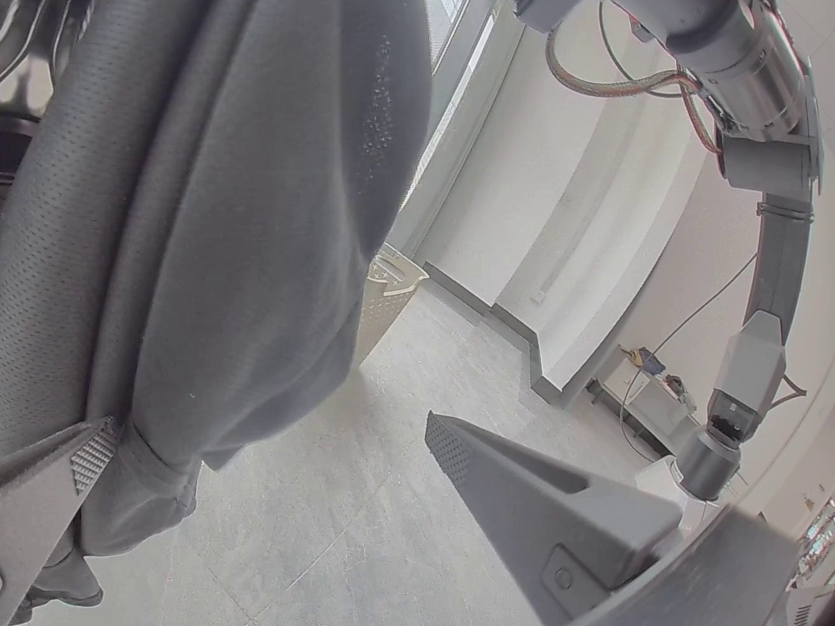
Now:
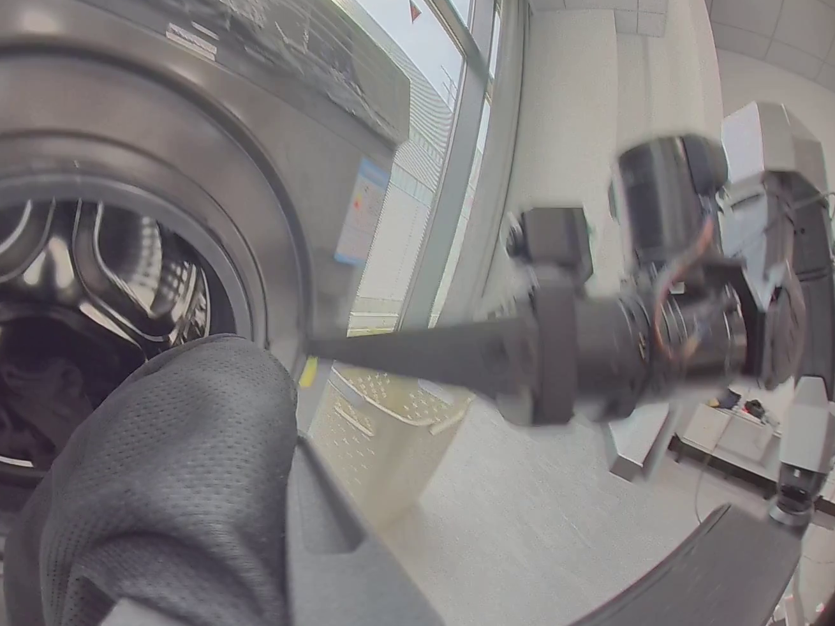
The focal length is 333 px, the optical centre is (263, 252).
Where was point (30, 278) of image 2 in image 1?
[3, 95]
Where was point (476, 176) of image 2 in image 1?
[464, 85]
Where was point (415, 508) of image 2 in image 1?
[355, 375]
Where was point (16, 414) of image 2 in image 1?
out of view
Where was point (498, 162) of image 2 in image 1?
[489, 77]
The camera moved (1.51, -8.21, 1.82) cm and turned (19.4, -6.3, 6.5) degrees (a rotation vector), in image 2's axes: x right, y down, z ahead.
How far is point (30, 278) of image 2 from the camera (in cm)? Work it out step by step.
Match in image 1: (3, 95)
Lens distortion: too large to triangulate
Depth ≈ 41.2 cm
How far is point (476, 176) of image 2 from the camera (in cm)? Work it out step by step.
Match in image 1: (464, 85)
Lens distortion: too large to triangulate
Depth ≈ 176.7 cm
